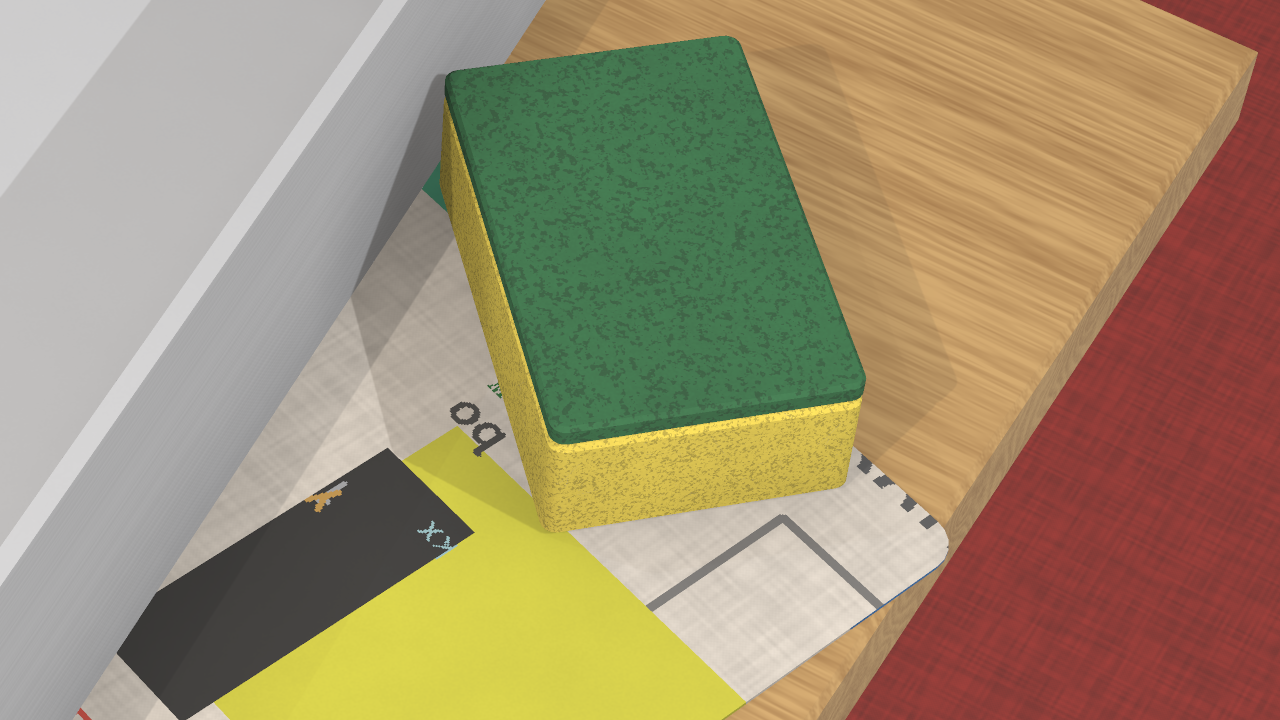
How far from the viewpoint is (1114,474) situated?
6.224 feet

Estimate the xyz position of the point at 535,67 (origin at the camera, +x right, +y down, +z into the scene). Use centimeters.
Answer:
(-2.4, -6.9, 85.4)

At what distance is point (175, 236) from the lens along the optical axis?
859mm

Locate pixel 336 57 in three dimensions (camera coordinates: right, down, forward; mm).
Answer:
(-75, -75, 901)

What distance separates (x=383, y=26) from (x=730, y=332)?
0.102 m

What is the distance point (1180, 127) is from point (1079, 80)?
0.028 meters

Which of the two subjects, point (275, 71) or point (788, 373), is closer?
point (788, 373)

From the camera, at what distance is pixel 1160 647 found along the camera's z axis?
5.998 feet

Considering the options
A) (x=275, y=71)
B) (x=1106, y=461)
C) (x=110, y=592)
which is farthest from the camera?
(x=1106, y=461)

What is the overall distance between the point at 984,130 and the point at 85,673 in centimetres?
27.4

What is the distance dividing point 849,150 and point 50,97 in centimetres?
19.6

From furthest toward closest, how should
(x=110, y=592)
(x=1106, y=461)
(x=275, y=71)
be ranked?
1. (x=1106, y=461)
2. (x=275, y=71)
3. (x=110, y=592)

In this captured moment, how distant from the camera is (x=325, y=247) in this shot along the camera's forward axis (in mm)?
823

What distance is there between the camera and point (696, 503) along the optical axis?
0.818m

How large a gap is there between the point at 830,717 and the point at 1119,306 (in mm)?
1191

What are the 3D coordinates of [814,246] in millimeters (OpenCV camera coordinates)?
(39, -26, 825)

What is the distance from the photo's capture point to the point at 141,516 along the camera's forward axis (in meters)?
0.768

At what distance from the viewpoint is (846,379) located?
801mm

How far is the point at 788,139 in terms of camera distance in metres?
0.900

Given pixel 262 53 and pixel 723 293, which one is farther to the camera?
pixel 262 53

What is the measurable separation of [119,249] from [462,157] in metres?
0.084

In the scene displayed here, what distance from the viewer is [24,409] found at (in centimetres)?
82.3

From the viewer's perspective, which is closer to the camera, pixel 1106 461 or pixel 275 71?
pixel 275 71
